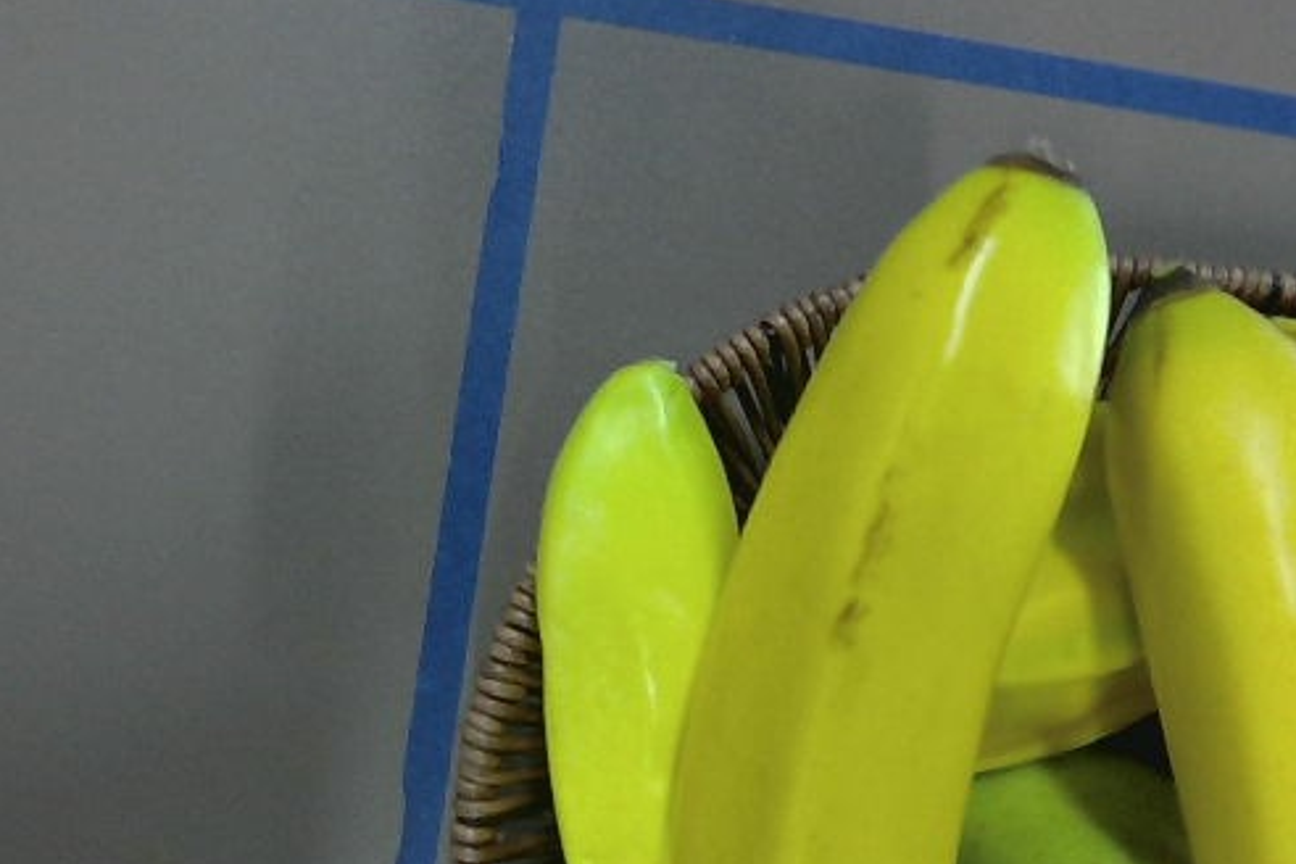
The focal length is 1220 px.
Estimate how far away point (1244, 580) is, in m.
0.168
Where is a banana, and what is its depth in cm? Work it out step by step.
Location: (920, 467)
Endpoints: (719, 594), (1001, 648)
Size in pixels = sqrt((1001 - 719)^2 + (648 - 594)^2) = 287 px
True size: about 4.3 cm
Depth = focal length * true size / size in pixels = 1220 * 4.3 / 287 = 18.3 cm
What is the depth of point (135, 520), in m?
0.265
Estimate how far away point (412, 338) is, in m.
0.271
